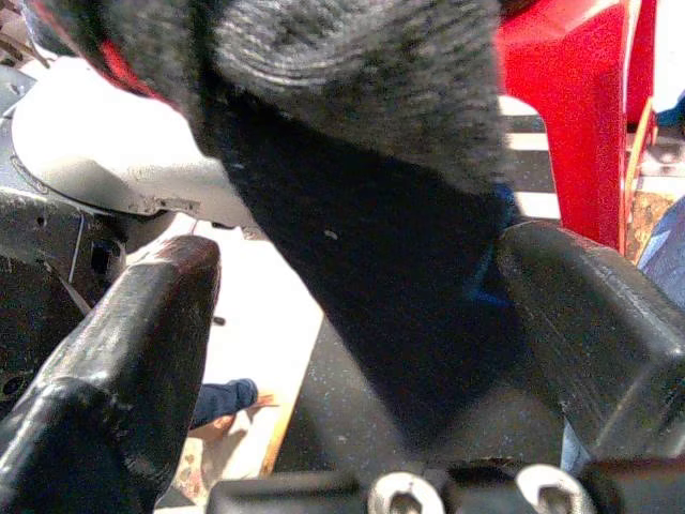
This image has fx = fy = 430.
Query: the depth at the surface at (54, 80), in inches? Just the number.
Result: 8.3
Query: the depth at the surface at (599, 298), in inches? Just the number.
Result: 2.7
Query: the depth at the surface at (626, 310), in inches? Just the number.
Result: 2.5
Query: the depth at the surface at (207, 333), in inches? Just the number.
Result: 3.4
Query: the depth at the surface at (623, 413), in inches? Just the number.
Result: 2.5
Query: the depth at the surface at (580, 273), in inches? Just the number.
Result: 2.9
